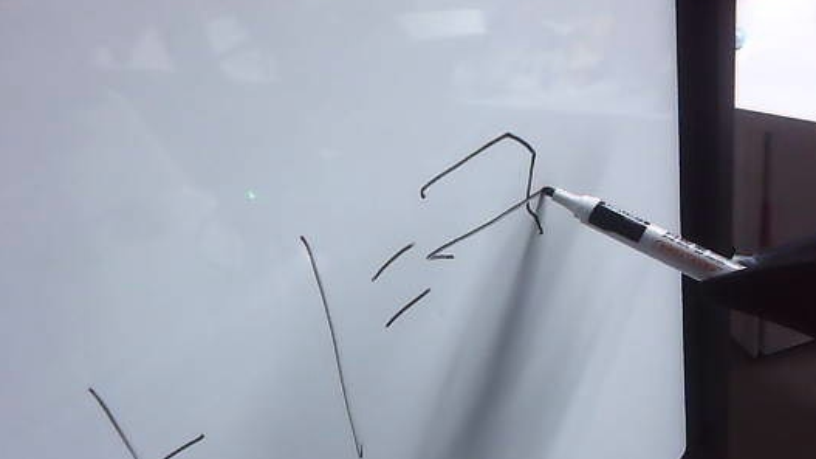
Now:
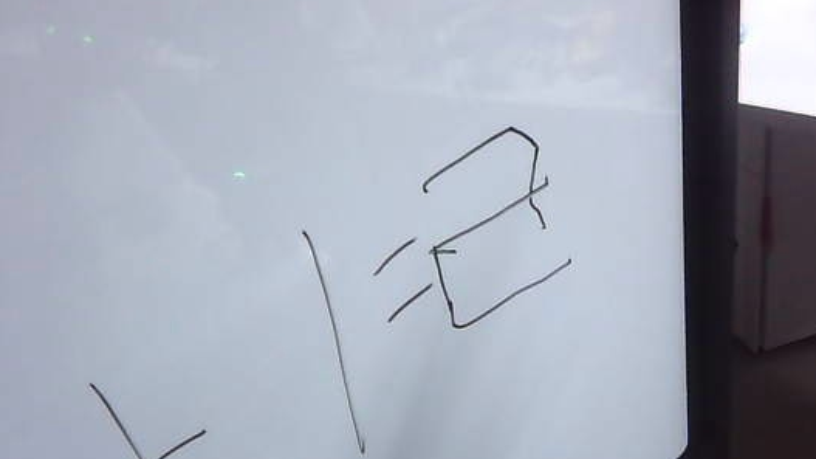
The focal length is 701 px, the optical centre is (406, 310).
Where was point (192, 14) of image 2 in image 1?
[191, 21]
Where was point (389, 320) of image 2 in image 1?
[387, 324]
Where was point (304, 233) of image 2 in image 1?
[302, 238]
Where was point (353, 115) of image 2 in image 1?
[351, 121]
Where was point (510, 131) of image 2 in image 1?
[507, 136]
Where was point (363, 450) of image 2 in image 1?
[361, 455]
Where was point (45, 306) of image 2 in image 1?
[44, 311]
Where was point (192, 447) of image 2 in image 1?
[191, 452]
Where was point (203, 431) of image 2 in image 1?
[201, 436]
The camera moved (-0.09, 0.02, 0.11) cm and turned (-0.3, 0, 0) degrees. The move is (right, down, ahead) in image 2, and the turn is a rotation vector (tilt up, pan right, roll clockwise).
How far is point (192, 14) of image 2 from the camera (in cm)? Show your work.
Match in image 1: (191, 21)
Lens distortion: small
Corrected for the turn = (191, 21) rotated by (0.3, 0, 0) degrees = (191, 17)
Shift in y = 17 - 14 = 3 px, too small to triangulate
Depth by eye ≈ 23.9 cm
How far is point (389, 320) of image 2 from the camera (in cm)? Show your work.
Match in image 1: (387, 324)
Lens distortion: small
Corrected for the turn = (387, 324) rotated by (0.3, 0, 0) degrees = (387, 320)
Shift in x = 387 - 389 = -2 px, too small to triangulate
Depth by eye ≈ 34.1 cm
